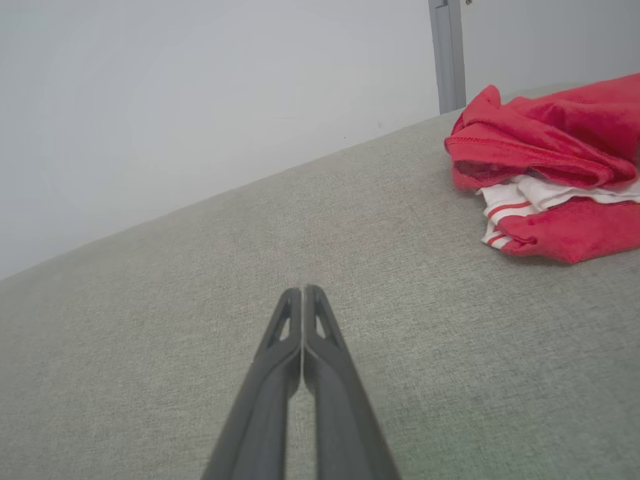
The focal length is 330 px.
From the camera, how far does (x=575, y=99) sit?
0.25m

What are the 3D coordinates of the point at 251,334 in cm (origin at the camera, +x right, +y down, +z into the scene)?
(-4.6, 6.4, 22.3)

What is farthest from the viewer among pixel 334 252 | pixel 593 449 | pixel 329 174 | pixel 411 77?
pixel 411 77

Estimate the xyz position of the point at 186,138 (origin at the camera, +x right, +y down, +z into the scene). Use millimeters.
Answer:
(-238, -181, 571)

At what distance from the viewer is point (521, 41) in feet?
2.07

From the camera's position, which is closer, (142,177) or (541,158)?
(541,158)

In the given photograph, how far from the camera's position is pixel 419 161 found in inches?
12.97

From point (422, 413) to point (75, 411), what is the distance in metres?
0.23

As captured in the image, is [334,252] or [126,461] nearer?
[126,461]

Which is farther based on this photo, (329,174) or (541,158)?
(329,174)

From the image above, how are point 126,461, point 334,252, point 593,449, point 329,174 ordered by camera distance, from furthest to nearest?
point 329,174, point 334,252, point 126,461, point 593,449

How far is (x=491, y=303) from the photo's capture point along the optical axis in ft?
0.63

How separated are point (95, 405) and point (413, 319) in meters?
0.22

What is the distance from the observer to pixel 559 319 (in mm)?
174

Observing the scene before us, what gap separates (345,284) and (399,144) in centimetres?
21.3

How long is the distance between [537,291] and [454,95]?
55.7 centimetres

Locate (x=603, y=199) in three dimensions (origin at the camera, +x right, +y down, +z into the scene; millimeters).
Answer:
(165, -24, 199)

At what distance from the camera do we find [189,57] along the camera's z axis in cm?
50.3

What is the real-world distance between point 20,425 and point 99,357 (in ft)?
0.23

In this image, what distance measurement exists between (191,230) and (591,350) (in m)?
0.35

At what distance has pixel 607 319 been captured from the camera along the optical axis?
0.547 feet

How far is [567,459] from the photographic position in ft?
0.44

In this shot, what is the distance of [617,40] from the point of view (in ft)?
2.12
